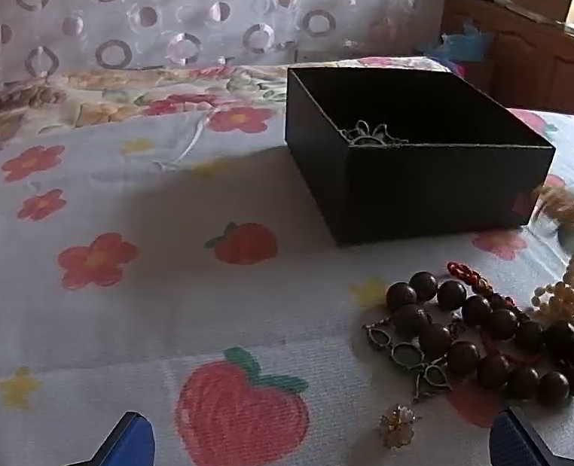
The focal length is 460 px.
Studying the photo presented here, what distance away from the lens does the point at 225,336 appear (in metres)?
0.190

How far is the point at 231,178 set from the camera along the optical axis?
0.964 ft

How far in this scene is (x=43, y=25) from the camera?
1.675 m

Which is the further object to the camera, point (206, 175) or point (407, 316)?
point (206, 175)

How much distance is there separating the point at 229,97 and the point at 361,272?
1.029 m

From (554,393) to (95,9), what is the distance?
6.883ft

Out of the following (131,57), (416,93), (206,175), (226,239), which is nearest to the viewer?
(226,239)

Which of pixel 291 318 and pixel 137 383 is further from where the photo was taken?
pixel 291 318

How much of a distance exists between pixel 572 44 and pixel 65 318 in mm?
1802

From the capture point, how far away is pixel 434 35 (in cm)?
215.0

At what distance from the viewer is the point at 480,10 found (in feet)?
5.985

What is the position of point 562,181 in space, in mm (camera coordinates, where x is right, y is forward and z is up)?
(213, 316, 46)

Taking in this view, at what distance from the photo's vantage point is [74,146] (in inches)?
13.37

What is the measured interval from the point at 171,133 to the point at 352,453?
0.279 m

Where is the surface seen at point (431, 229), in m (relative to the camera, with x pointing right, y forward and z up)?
(0.078, 0.244, 0.003)

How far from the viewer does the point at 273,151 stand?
0.324 m

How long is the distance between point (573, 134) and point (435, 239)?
289mm

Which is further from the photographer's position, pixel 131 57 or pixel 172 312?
pixel 131 57

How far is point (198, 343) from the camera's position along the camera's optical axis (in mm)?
185

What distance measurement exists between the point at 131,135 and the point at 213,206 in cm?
13.1

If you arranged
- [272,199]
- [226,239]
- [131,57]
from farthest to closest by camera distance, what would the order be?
[131,57] → [272,199] → [226,239]

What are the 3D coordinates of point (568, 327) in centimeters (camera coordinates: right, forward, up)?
(12.2, 17.2, -3.9)

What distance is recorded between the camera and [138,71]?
1298mm
